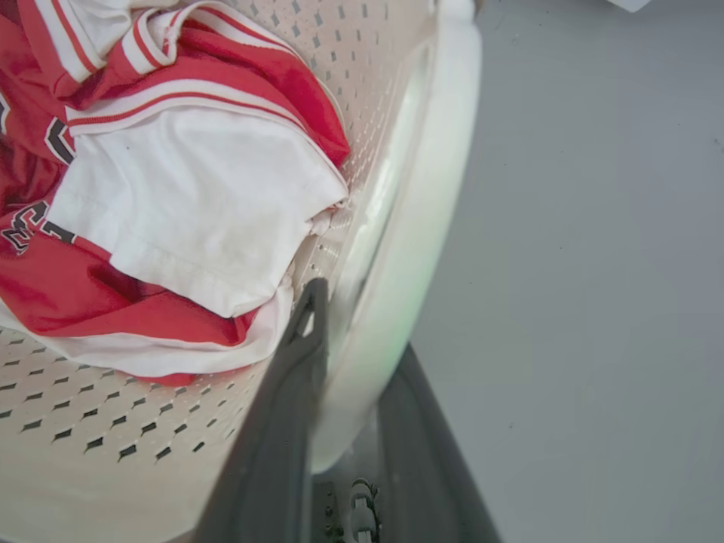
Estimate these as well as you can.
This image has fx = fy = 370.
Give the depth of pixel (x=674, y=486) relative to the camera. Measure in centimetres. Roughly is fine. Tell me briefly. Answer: Pixel (x=674, y=486) sits 33 centimeters from the camera.
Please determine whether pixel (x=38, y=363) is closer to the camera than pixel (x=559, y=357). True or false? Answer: True.
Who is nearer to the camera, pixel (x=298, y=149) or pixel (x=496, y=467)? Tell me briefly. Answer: For pixel (x=298, y=149) versus pixel (x=496, y=467), closer to the camera is pixel (x=298, y=149).
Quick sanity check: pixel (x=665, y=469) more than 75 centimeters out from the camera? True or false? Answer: False.
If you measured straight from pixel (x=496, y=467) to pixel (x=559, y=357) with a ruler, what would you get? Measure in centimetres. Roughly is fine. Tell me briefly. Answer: The direct distance between pixel (x=496, y=467) and pixel (x=559, y=357) works out to 10 centimeters.
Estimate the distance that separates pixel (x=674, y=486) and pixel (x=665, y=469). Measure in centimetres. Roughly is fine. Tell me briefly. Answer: The actual distance between pixel (x=674, y=486) and pixel (x=665, y=469) is close to 2 centimeters.
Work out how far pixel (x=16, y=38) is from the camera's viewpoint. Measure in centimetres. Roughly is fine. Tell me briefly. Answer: Pixel (x=16, y=38) lies at roughly 19 centimeters from the camera.
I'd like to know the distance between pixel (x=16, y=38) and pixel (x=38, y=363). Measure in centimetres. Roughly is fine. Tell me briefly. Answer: The real-world distance between pixel (x=16, y=38) and pixel (x=38, y=363) is approximately 18 centimeters.
